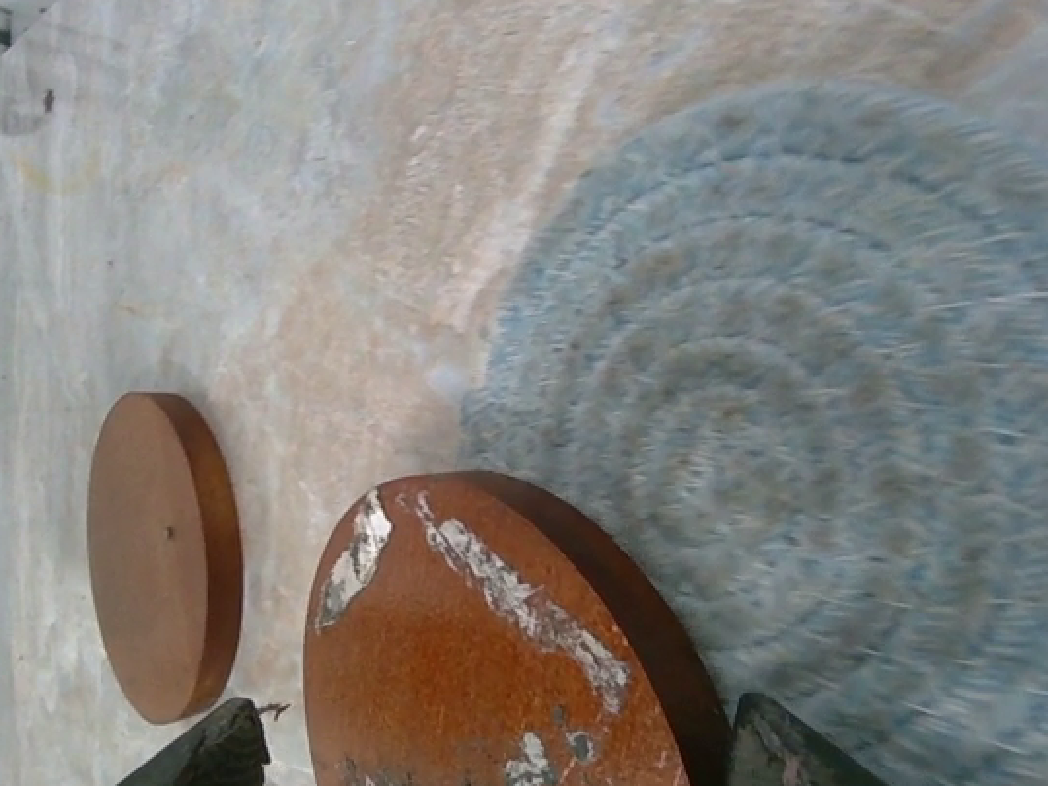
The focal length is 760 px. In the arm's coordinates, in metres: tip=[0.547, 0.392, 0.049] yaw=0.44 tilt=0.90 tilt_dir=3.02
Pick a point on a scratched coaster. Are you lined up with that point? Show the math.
Scratched coaster: pixel (492, 709)
Where the gripper would land if it went straight down: (566, 710)
Offset right in the image ≈ -0.015 m
Offset up in the image ≈ -0.004 m
Image right, in the arm's axes = (cos(yaw), sin(yaw)) = (cos(0.44), sin(0.44)) = (0.905, 0.426)
Image up, in the arm's axes = (-sin(yaw), cos(yaw)) = (-0.426, 0.905)
Move = offset right × image right + offset up × image up = -0.015 × (0.905, 0.426) + (-0.004) × (-0.426, 0.905) = (-0.012, -0.010) m
New position = tip + move = (0.547, 0.392) + (-0.012, -0.010) = (0.535, 0.382) m
Length of the move = √((-0.012)² + (-0.010)²) = 0.016 m
Lined up (within 0.02 m)? 0.016 < 0.02, so yes
